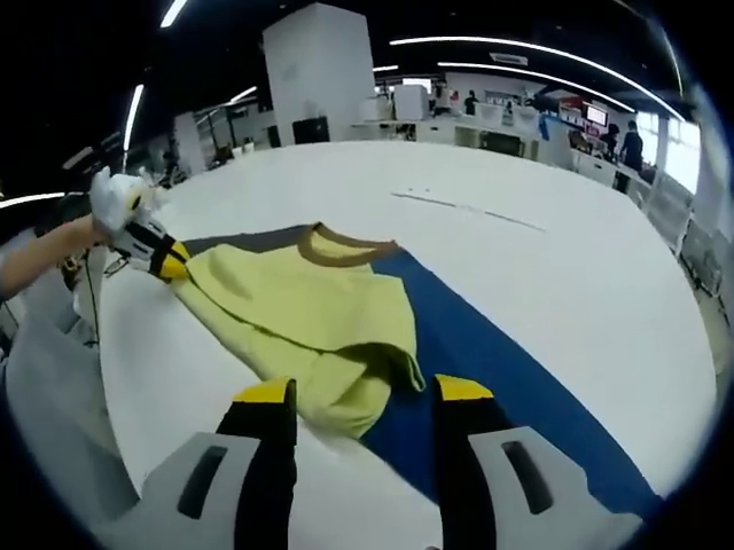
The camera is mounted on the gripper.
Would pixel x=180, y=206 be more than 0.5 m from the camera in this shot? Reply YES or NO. YES
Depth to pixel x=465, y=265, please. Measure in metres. Roughly 0.256 m
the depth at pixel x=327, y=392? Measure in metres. Roughly 0.147 m
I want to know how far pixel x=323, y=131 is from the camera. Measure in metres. Roughly 2.387 m
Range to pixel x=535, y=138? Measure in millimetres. Roughly 1426 mm
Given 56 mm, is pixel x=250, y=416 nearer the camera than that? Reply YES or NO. NO
